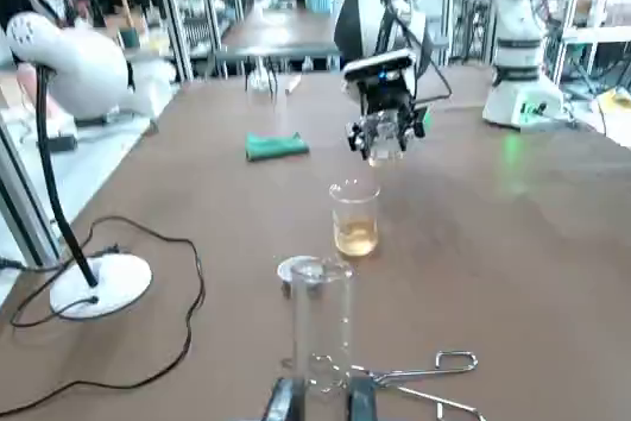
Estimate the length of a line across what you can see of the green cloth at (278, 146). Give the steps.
Actual size ≈ 14.7 cm
Edge pixels: (245, 148), (307, 146)
Size in the image = sqrt((307 - 245)^2 + (148 - 146)^2) = 62 px
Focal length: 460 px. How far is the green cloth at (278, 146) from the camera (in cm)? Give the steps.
Depth = focal length * actual size / size in the image = 460 * 14.7 / 62 = 109.1 cm
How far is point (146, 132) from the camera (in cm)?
126.9
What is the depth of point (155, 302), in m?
0.650
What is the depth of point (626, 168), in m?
0.962
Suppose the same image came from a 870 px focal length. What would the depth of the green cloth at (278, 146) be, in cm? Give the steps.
Depth = focal length * actual size / size in the image = 870 * 14.7 / 62 = 206.3 cm
